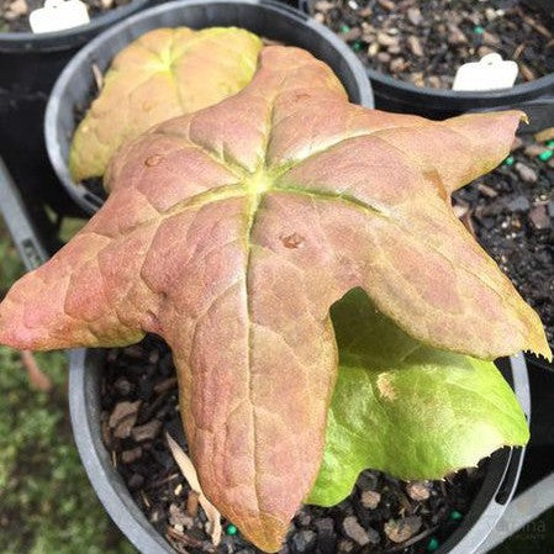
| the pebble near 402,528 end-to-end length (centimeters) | 1.4 |
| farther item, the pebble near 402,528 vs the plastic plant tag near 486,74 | plastic plant tag |
